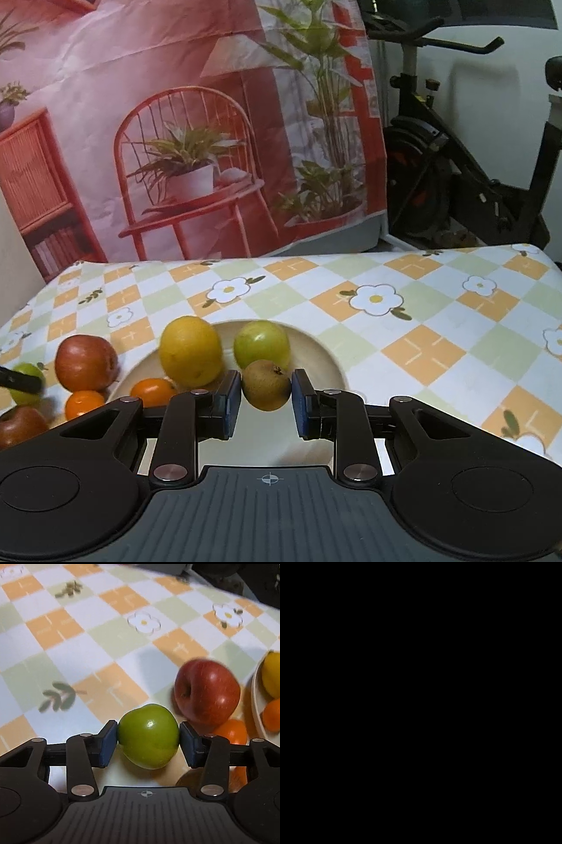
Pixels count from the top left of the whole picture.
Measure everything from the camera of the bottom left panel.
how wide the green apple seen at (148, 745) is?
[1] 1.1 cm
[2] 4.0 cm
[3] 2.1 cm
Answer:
2
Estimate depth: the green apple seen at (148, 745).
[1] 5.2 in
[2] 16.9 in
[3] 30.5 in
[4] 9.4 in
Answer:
1
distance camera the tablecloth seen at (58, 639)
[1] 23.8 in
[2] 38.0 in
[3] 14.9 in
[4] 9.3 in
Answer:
4
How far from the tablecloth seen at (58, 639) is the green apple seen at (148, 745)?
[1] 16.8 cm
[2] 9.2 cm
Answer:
1
